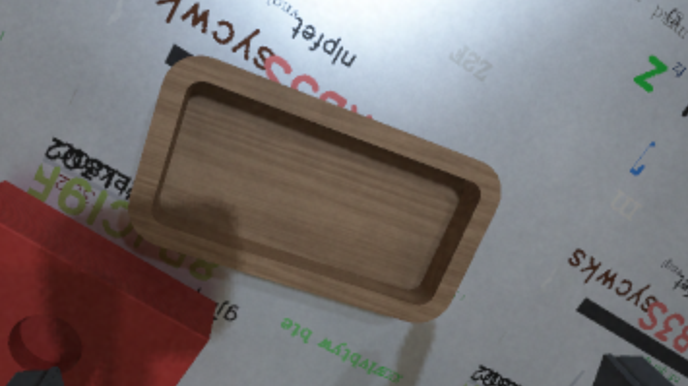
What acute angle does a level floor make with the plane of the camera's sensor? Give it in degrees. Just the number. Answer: 17
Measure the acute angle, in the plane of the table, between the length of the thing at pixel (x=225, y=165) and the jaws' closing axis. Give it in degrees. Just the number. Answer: 20
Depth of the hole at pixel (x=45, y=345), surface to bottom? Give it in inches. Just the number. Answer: 0.3
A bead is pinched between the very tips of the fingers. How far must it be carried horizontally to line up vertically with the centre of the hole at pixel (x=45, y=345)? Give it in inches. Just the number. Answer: 3.0
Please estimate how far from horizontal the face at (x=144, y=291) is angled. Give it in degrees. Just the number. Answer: 89
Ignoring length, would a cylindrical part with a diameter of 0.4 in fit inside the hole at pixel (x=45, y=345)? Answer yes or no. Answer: Yes
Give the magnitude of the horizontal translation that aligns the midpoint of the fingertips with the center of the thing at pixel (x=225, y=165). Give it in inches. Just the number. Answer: 0.8
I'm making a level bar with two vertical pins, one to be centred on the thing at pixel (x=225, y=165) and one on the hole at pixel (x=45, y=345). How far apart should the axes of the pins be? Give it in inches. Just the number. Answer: 3.4
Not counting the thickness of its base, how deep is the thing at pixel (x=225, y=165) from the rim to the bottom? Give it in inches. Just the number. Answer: 0.4
